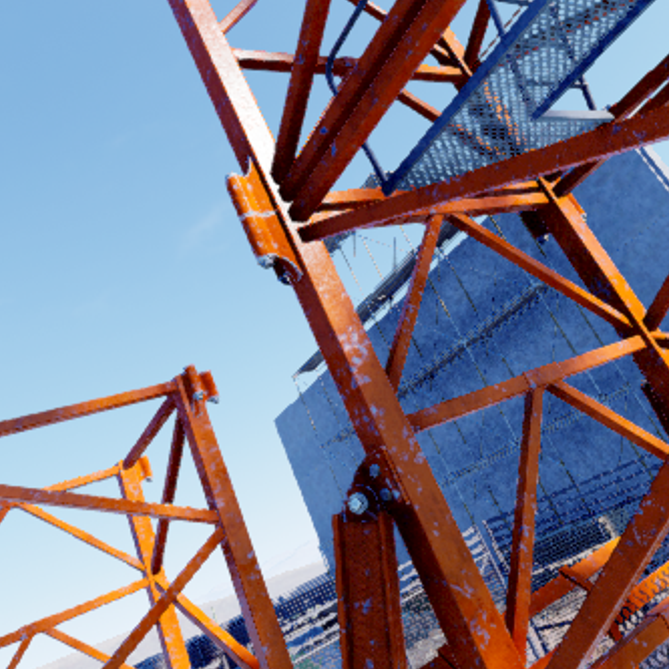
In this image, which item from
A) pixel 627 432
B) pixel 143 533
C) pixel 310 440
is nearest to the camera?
pixel 627 432

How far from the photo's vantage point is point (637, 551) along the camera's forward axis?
213 centimetres

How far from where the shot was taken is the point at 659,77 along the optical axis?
3.89 m

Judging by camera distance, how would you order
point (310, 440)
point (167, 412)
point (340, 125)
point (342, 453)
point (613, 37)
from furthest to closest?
point (310, 440) > point (342, 453) > point (167, 412) > point (613, 37) > point (340, 125)

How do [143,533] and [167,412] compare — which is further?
[143,533]

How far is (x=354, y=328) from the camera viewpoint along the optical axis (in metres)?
3.21

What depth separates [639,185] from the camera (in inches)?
783

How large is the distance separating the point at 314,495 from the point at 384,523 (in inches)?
1469

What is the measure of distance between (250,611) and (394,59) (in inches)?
164

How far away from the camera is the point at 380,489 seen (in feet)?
9.91

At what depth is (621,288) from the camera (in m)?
4.47

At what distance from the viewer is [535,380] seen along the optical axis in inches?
145

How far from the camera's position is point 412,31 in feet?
7.88

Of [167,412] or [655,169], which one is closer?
[167,412]

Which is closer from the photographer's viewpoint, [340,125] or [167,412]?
[340,125]

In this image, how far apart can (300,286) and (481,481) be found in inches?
1037

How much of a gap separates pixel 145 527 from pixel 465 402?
504 cm

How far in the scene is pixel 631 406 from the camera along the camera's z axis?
71.9 ft

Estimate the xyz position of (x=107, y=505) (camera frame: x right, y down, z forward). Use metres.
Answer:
(-1.69, 1.22, 4.99)

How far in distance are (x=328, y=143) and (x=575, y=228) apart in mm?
2347

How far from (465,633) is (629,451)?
21753mm

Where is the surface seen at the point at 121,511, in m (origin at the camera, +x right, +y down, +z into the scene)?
(-1.59, 1.28, 5.04)

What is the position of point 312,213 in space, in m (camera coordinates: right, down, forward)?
(-0.12, -0.65, 3.33)
